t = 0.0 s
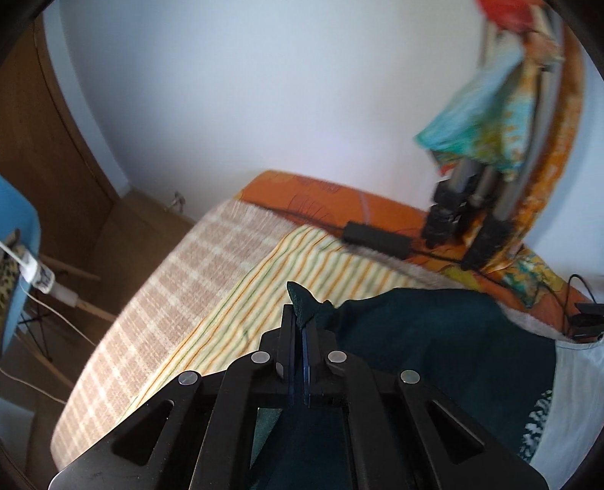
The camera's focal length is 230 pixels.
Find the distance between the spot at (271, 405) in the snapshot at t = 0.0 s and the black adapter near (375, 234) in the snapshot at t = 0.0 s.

180 mm

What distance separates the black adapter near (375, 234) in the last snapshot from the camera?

213 mm

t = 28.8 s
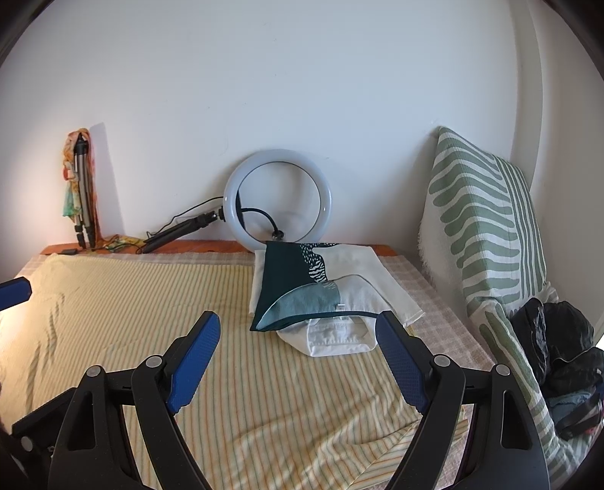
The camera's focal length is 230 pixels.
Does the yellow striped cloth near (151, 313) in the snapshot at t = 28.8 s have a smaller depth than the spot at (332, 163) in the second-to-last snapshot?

no

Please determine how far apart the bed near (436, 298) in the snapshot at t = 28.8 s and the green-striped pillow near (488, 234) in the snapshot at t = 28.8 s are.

219 mm

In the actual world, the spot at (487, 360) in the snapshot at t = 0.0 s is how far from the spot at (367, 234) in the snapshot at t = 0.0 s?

152 mm

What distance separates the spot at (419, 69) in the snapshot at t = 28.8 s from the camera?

396 mm

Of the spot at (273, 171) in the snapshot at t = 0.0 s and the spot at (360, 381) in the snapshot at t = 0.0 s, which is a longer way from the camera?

the spot at (273, 171) in the snapshot at t = 0.0 s

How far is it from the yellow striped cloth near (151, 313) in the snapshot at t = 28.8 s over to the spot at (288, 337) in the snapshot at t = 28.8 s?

231 mm

